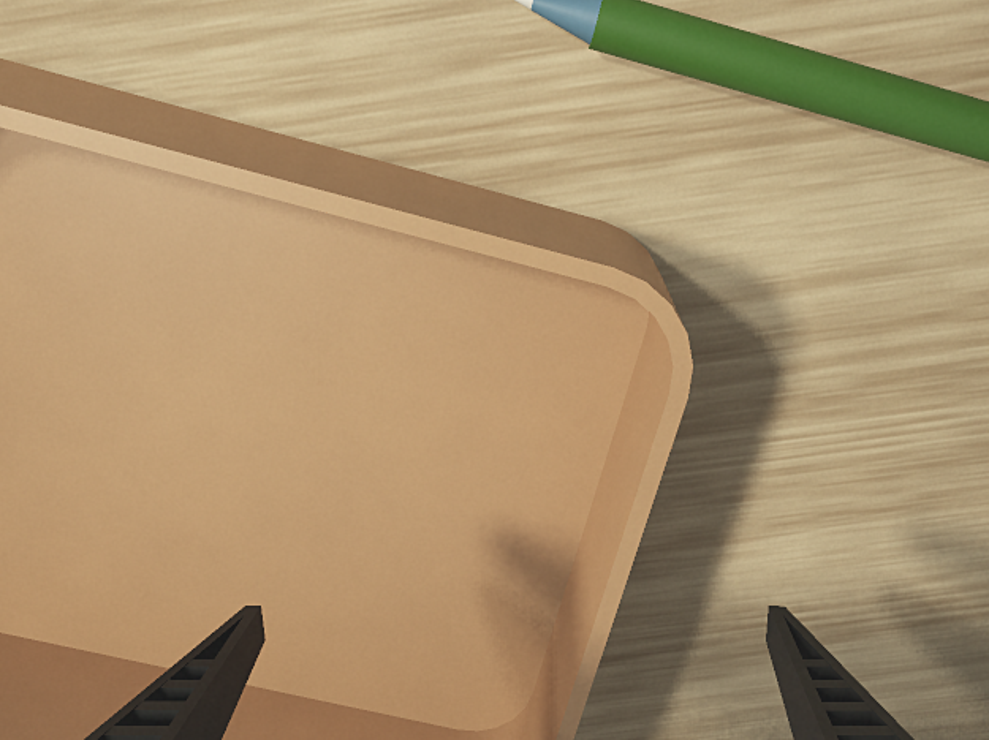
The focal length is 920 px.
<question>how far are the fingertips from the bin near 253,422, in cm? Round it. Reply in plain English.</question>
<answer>Straight-line range from the fingertips to the bin near 253,422: 10 cm.</answer>
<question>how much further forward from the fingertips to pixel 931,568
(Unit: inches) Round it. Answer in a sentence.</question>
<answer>The forward offset of pixel 931,568 from the gripper's fingertips along the tool axis is 3 in.</answer>
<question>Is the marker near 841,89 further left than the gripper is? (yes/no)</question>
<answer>No</answer>
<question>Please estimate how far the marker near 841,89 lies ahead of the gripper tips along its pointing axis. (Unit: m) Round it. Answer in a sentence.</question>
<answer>In the gripper's forward direction, the gap from the tips to the marker near 841,89 measures 0.06 m.</answer>
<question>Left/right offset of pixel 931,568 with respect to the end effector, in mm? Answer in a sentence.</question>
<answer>To be in line with pixel 931,568, the fingertips should slide 109 mm right.</answer>
